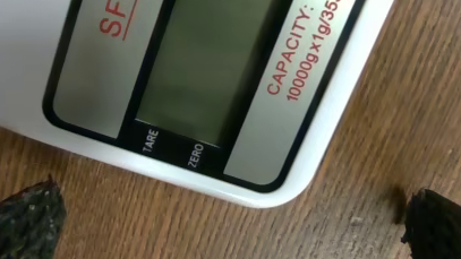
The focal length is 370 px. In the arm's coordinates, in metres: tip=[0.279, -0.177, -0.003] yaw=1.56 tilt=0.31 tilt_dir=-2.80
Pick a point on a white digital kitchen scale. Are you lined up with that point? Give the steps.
White digital kitchen scale: pixel (139, 17)
Spot straight below the gripper: (241, 193)
Gap right in the image ≈ -0.020 m
Gap up in the image ≈ 0.048 m
Image right, in the arm's axes = (cos(yaw), sin(yaw)) = (cos(1.56), sin(1.56)) = (0.011, 1.000)
Image up, in the arm's axes = (-sin(yaw), cos(yaw)) = (-1.000, 0.011)
Move = gap right * image right + gap up * image up = -0.020 * (0.011, 1.000) + 0.048 * (-1.000, 0.011) = (-0.048, -0.019) m
Target = tip + move = (0.279, -0.177) + (-0.048, -0.019) = (0.231, -0.196) m
Distance to move = sqrt((-0.048)^2 + (-0.019)^2) = 0.052 m
Lined up (within 0.02 m)? 0.052 >= 0.02, so no
